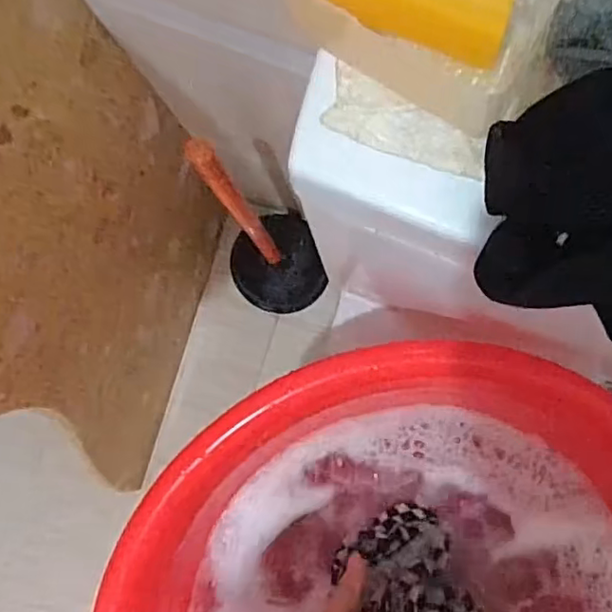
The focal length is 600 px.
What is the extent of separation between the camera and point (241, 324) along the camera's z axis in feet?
3.60

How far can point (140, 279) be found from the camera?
2.835 feet

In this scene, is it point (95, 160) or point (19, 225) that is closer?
point (19, 225)

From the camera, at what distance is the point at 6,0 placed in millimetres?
538

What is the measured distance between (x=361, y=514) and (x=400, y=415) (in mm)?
105

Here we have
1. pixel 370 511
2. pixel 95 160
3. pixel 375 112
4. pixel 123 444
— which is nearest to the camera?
pixel 375 112

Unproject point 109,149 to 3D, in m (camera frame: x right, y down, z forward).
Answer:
(-0.184, -0.147, 0.715)

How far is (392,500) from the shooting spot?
1.864 ft

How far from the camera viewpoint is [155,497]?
0.49 meters

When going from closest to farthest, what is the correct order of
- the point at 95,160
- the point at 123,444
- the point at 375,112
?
the point at 375,112 → the point at 95,160 → the point at 123,444

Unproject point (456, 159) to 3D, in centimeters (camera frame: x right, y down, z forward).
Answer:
(8.6, -7.6, 33.5)

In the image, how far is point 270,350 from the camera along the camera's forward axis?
42.88 inches

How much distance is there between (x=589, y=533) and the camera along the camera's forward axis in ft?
1.68

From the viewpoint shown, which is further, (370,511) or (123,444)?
(123,444)

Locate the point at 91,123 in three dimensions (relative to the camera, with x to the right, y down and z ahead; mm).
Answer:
(-188, -160, 675)

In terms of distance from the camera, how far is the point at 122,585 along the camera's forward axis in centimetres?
48.7

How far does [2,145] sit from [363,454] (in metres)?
0.38

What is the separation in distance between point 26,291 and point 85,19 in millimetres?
244

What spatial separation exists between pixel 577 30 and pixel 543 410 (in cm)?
29.7

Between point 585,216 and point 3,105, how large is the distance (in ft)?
1.48

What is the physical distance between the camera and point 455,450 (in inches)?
22.47

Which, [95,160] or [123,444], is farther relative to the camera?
[123,444]

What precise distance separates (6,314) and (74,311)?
0.11 metres
